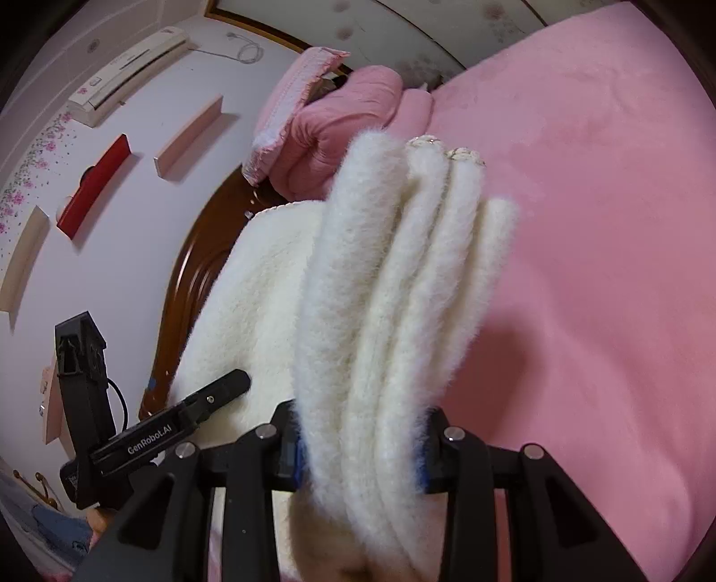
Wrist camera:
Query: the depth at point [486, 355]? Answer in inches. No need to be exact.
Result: Somewhere near 12 inches.
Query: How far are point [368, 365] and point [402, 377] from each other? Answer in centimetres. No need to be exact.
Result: About 1 centimetre.
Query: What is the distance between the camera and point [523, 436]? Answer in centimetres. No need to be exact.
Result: I'd estimate 22 centimetres.
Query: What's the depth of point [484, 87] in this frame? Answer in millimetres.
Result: Roughly 583 millimetres.
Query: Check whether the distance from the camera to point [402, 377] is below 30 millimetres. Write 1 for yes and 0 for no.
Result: 0
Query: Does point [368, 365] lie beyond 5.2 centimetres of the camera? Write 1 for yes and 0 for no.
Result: 1
